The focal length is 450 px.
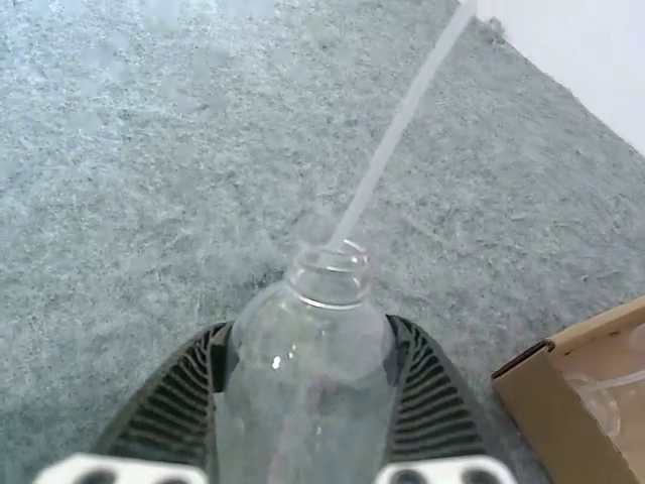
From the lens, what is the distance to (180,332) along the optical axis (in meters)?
0.21

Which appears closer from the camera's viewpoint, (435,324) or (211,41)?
(435,324)

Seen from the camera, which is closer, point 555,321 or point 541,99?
point 555,321

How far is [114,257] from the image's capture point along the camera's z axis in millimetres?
225

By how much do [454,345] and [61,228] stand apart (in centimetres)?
20.8

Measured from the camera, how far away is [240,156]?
10.86 inches

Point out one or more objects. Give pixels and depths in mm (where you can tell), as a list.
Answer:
- clear bottle [302, 398]
- thin dip tube [396, 129]: 309 mm

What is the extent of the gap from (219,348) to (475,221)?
21.4cm

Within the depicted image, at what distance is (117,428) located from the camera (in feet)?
0.28

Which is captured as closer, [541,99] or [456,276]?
[456,276]

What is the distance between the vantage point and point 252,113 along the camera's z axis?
298 mm

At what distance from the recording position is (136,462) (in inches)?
3.02

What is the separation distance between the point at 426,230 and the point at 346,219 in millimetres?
53

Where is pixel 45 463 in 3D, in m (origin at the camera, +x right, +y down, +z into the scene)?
(-0.110, 0.085, 0.174)

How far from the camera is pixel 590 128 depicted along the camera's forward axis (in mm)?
371

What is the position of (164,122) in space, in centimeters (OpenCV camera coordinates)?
(-10.2, -7.4, 28.0)

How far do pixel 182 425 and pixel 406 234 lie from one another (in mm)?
201

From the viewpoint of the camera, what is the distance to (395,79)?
0.35m
